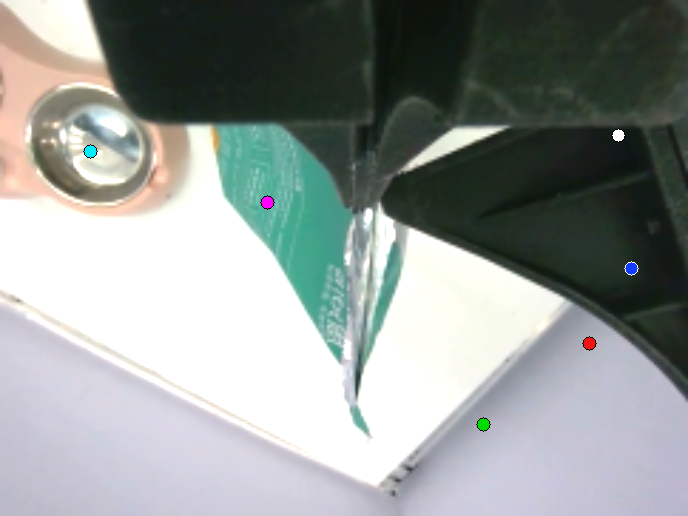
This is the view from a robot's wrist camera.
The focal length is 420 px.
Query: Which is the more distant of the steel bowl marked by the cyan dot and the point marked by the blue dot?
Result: The steel bowl marked by the cyan dot
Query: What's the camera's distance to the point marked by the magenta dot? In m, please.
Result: Approximately 0.238 m
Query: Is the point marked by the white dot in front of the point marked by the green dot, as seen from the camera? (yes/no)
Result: Yes
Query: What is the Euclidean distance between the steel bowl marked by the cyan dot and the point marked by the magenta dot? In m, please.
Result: Approximately 0.309 m
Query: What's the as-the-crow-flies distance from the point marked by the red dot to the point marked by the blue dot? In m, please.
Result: Approximately 0.560 m
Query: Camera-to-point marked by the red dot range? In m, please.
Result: Approximately 0.595 m
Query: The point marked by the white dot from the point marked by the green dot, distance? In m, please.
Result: Approximately 0.644 m
